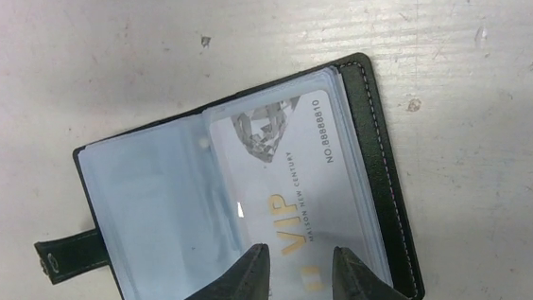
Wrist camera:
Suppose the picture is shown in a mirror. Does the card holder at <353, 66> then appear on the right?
no
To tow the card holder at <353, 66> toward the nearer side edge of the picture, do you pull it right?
yes
